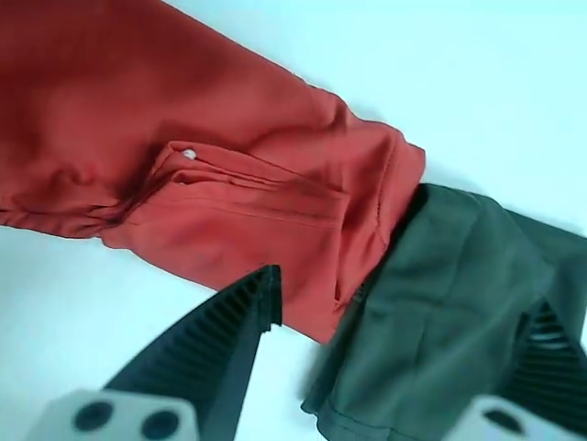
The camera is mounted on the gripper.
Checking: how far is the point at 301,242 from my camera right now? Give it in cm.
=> roughly 23 centimetres
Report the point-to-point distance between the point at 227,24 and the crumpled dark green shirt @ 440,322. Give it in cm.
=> roughly 21 centimetres
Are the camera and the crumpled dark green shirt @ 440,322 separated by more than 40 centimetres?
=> no
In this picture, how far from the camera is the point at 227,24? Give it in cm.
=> roughly 23 centimetres
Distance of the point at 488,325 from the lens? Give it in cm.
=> roughly 26 centimetres
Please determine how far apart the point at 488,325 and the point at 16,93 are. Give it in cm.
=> roughly 29 centimetres
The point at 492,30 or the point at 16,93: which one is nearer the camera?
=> the point at 16,93
